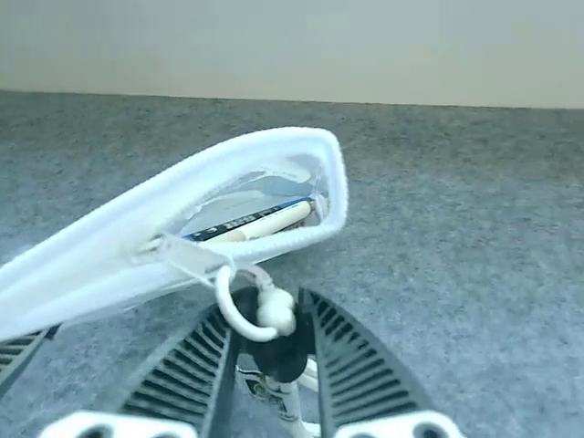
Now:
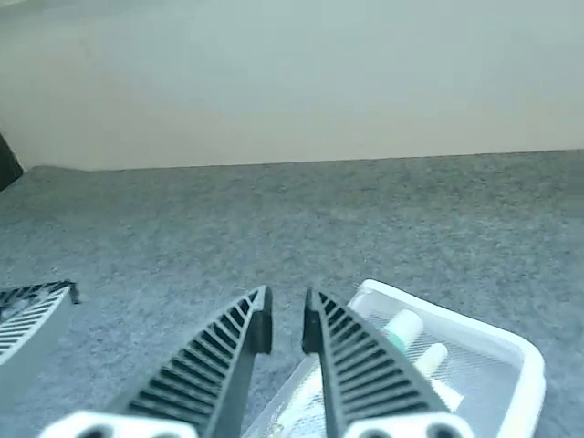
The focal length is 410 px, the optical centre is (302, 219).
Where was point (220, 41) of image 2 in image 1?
out of view
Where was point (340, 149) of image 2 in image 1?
[300, 88]
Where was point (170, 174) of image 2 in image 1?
[105, 102]
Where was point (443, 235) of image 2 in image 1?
[402, 194]
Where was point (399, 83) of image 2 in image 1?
[369, 17]
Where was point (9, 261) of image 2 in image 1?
out of view
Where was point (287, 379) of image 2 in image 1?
hidden
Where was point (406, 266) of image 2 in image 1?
[363, 226]
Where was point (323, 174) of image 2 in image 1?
[280, 116]
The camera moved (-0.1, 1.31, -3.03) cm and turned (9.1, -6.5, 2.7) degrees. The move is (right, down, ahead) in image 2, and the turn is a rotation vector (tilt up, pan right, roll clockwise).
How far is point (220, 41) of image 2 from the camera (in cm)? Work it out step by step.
Same point in image 1: out of view, so can't triangulate
Depth ≈ 46.1 cm
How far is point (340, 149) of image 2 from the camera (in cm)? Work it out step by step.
Same point in image 1: (300, 88)
Lens distortion: small
With the camera's turn undone = (300, 88) rotated by (-9.1, 6.5, -2.7) degrees = (341, 156)
Parallax in y = 156 − 149 = 7 px, too small to triangulate
Depth ≈ 50.1 cm
